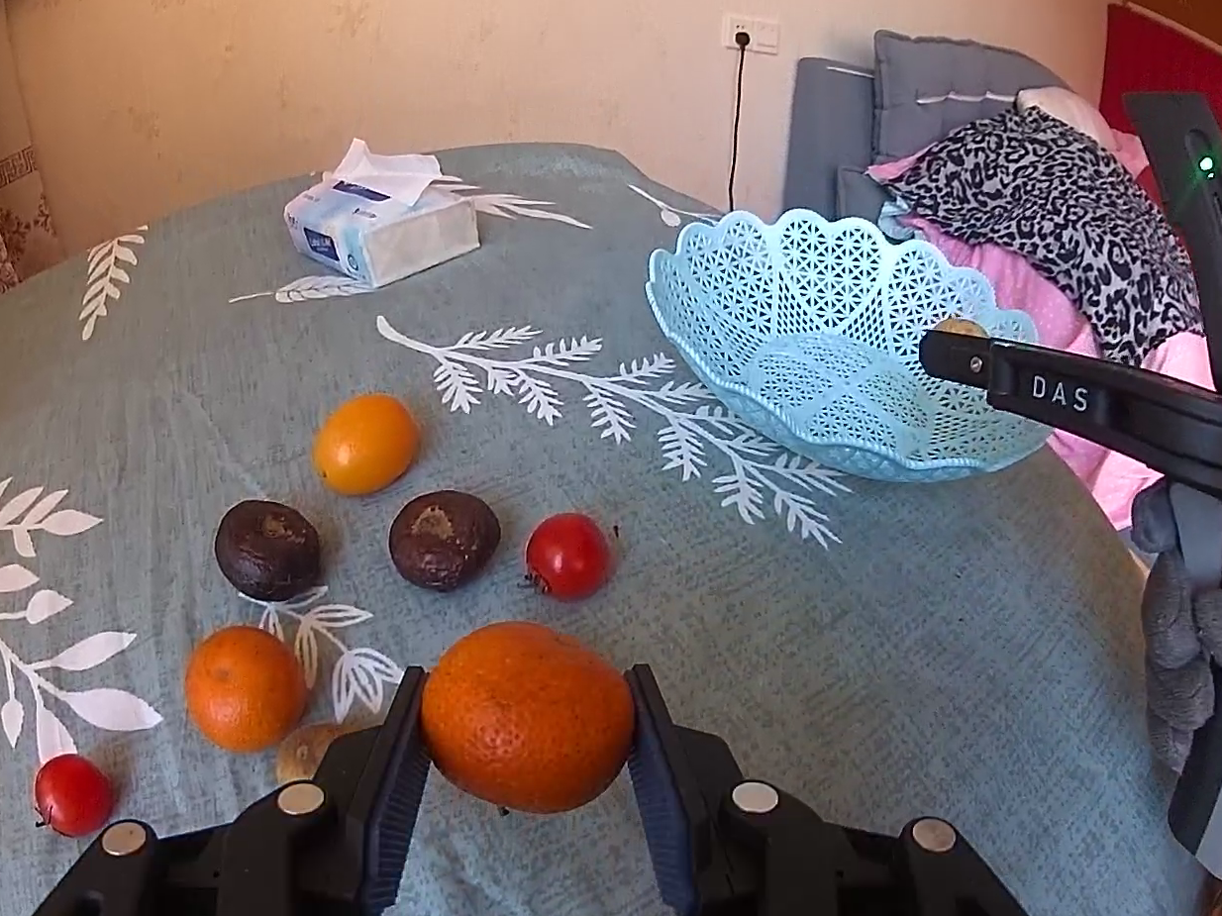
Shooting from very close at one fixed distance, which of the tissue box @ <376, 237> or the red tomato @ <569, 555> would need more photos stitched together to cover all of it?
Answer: the tissue box
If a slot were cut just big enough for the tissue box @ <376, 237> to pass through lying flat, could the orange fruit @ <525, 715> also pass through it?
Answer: yes
